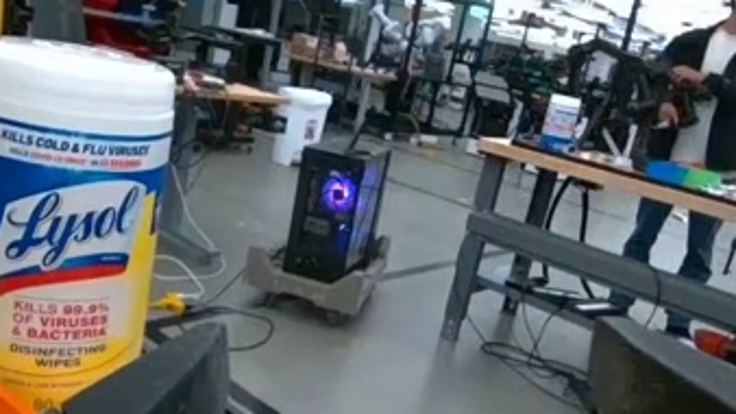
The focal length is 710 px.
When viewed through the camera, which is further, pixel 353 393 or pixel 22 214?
pixel 353 393

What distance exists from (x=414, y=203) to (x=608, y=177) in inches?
99.82

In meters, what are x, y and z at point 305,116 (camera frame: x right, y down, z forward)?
(-0.375, -0.539, 4.239)

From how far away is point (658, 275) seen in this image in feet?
7.53

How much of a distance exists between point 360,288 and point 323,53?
2.58 m

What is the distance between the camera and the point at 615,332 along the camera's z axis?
0.10m

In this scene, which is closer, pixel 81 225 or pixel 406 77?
pixel 81 225

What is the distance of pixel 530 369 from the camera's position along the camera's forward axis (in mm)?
2706

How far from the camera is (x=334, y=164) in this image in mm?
2762

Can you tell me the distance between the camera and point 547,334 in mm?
3085

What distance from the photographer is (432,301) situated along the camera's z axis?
10.383 feet

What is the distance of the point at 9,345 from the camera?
350 mm

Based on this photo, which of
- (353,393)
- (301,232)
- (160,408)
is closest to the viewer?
(160,408)

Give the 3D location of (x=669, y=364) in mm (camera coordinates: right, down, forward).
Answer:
(37, 19, 87)

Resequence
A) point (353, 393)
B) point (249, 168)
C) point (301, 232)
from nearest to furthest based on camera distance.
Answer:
point (353, 393) → point (301, 232) → point (249, 168)

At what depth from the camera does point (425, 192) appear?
15.446 feet

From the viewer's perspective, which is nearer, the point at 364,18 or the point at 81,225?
the point at 81,225

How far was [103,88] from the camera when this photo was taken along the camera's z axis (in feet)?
1.08

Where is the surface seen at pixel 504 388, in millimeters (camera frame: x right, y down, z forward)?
(479, 644, 2496)

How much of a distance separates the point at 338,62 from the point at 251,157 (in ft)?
2.95

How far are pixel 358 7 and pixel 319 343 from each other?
3183mm

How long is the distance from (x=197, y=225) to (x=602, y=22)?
314.5 centimetres

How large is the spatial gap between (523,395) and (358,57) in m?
3.12
